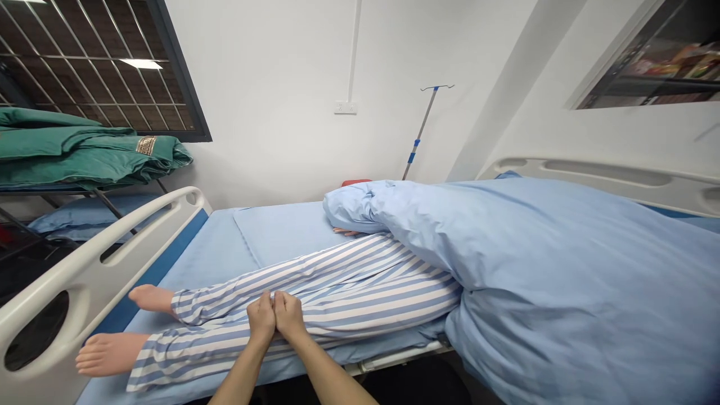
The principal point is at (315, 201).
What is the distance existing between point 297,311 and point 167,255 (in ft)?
1.909

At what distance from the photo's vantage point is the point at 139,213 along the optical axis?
1.807 feet

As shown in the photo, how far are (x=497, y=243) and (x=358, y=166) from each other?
114.9 centimetres

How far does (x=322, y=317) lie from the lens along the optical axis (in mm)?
408

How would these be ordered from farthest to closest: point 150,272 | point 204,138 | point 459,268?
point 204,138 > point 150,272 > point 459,268

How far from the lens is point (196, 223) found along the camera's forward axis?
0.890 m

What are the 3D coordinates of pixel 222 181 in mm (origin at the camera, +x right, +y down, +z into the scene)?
(-720, -207, 1354)

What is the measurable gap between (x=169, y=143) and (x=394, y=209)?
1381mm

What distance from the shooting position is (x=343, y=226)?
2.640 feet

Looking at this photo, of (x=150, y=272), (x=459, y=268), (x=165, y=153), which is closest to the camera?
(x=459, y=268)

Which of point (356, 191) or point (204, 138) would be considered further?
point (204, 138)

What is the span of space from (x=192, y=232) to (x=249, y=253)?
0.363 meters

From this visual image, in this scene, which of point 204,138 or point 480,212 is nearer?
point 480,212

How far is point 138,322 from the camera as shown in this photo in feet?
1.540

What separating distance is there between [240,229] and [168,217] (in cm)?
29.4

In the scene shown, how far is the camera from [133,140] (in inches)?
37.32

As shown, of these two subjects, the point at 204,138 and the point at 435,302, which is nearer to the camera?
the point at 435,302

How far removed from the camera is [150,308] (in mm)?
419

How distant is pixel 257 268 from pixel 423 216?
603 mm

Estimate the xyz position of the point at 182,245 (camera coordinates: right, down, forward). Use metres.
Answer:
(-0.568, 0.249, 0.747)

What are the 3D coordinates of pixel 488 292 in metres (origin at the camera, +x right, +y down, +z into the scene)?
(0.337, 0.234, 0.339)

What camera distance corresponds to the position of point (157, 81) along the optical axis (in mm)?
1099

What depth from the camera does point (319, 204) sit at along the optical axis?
1110 mm
